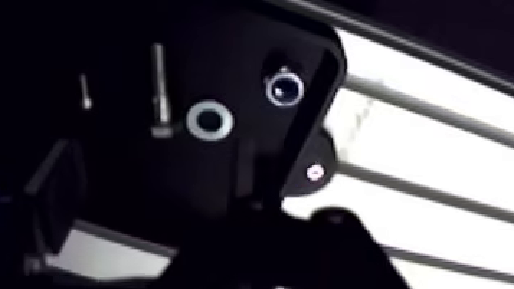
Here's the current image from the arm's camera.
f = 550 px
In a horizontally flipped copy of this photo, which side would the small screw seen at <85, 92> be on compared with the washer seen at <209, 120>, left or right? right
If the image were rotated 180 degrees in its own plane, which side of the nut seen at <281, 86> would the small screw seen at <85, 92> be on, right or left? right
